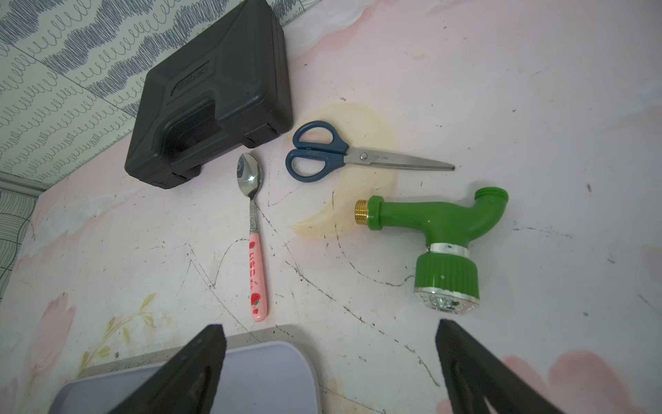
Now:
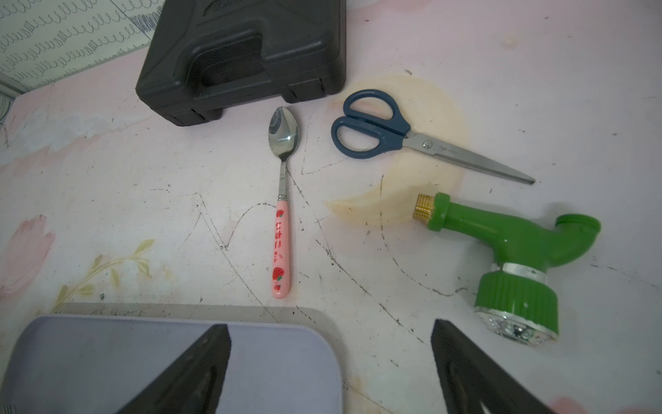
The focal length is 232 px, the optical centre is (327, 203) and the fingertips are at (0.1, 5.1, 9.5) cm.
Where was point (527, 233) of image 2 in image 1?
[447, 214]
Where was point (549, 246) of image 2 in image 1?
[465, 221]
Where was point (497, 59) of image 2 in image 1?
[411, 71]
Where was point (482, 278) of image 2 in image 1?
[417, 262]
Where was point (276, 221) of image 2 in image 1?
[250, 252]
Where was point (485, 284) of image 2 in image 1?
[418, 266]
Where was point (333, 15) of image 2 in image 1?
[268, 72]
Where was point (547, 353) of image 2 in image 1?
[481, 318]
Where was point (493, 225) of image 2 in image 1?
[420, 213]
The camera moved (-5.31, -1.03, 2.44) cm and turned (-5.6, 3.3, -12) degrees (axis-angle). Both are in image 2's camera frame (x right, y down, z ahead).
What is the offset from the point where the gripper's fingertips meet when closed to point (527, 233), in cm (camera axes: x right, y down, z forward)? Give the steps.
Same point in image 1: (447, 214)
Lens distortion: small
Without the rotation = (447, 214) rotated by (5.6, -3.3, 12) degrees = (428, 214)
Disparity in x = 428 - 527 = -99 px
Pixels from centre = 428 - 327 = 101 px
Depth = (focal length * move right - pixels from centre * move ahead) / disparity = (232 * (-5.31) - 101 * 2.44) / (-99) = (-1231.92 - 246.44) / (-99) = -1478.36 / (-99) = 14.9 cm
Right of the camera = (x - centre x) * depth / focal length = (527 - 327) * 14.9 / 232 = 12.8 cm
Down from the camera = (y - centre y) * depth / focal length = (233 - 203) * 14.9 / 232 = 1.9 cm
From the fingertips = (right, down, depth) - fingertips = (12.8, 1.9, 14.9) - (0.1, 5.1, 9.5) = (12.7, -3.2, 5.4) cm
Between the fingers? no
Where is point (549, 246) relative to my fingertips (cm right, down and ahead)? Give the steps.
Same point in image 1: (465, 221)
Lens distortion: small
Without the rotation = (465, 221) rotated by (5.6, -3.3, 12) degrees = (442, 224)
Disparity in x = 442 - 549 = -107 px
Pixels from centre = 442 - 327 = 115 px
Depth = (focal length * move right - pixels from centre * move ahead) / disparity = (232 * (-5.31) - 115 * 2.44) / (-107) = (-1231.92 - 280.6) / (-107) = -1512.52 / (-107) = 14.1 cm
Right of the camera: about 13.5 cm
Down from the camera: about 2.4 cm
From the fingertips = (right, down, depth) - fingertips = (13.5, 2.4, 14.1) - (0.1, 5.1, 9.5) = (13.4, -2.7, 4.6) cm
Between the fingers? no
